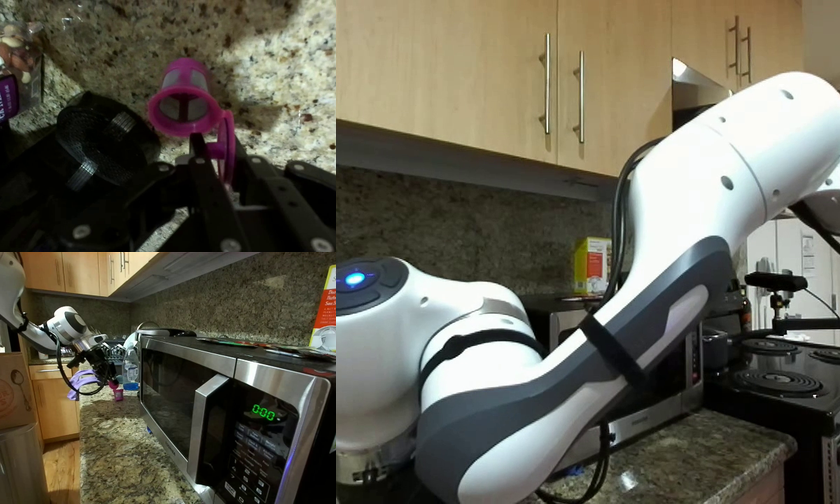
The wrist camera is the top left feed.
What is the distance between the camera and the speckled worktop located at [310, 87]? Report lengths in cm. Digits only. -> 18.2
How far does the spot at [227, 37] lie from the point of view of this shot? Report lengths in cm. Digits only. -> 18.4
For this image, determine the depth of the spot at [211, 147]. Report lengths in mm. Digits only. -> 151
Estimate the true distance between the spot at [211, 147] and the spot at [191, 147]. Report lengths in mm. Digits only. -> 12
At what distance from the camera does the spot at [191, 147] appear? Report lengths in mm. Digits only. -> 151
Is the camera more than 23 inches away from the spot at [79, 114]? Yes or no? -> No.
